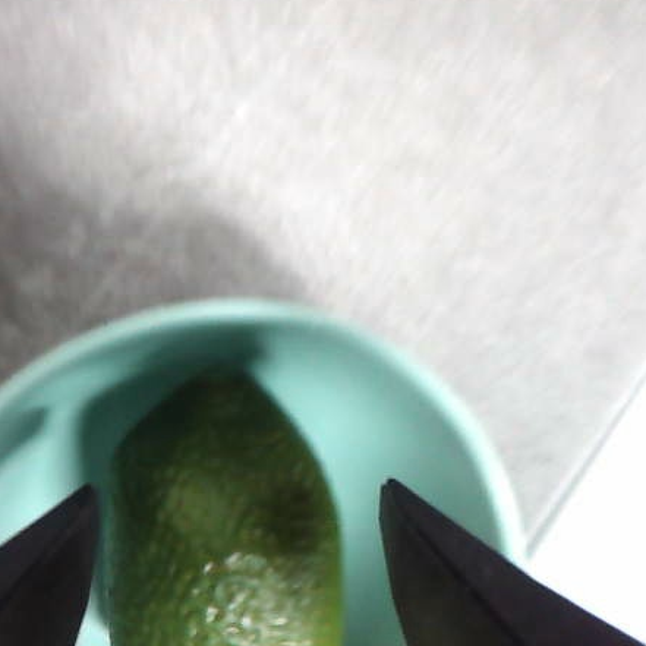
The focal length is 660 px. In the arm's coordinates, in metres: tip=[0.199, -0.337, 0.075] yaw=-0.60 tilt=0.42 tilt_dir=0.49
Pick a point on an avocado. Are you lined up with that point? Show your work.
Avocado: pixel (221, 552)
Going straight down, the gripper lands at: (247, 501)
Offset right in the image ≈ -0.005 m
Offset up in the image ≈ -0.008 m
Image right, in the arm's axes = (cos(yaw), sin(yaw)) = (cos(-0.60), sin(-0.60)) = (0.825, -0.565)
Image up, in the arm's axes = (-sin(yaw), cos(yaw)) = (0.565, 0.825)
Move = offset right × image right + offset up × image up = -0.005 × (0.825, -0.565) + (-0.008) × (0.565, 0.825) = (-0.009, -0.004) m
Goal = tip + move = (0.199, -0.337) + (-0.009, -0.004) = (0.190, -0.341) m
Length of the move = √((-0.009)² + (-0.004)²) = 0.010 m
Lined up (within 0.02 m)? 0.010 < 0.02, so yes
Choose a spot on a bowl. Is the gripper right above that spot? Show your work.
Bowl: pixel (407, 431)
Going straight down, the gripper lands at: (247, 501)
Offset right in the image ≈ 0.047 m
Offset up in the image ≈ 0.007 m
Image right, in the arm's axes = (cos(yaw), sin(yaw)) = (cos(-0.60), sin(-0.60)) = (0.825, -0.565)
Image up, in the arm's axes = (-sin(yaw), cos(yaw)) = (0.565, 0.825)
Move = offset right × image right + offset up × image up = 0.047 × (0.825, -0.565) + 0.007 × (0.565, 0.825) = (0.043, -0.021) m
Goal = tip + move = (0.199, -0.337) + (0.043, -0.021) = (0.242, -0.358) m
Length of the move = √(0.043² + (-0.021)²) = 0.048 m
Lined up (within 0.02 m)? 0.048 ≥ 0.02, so no
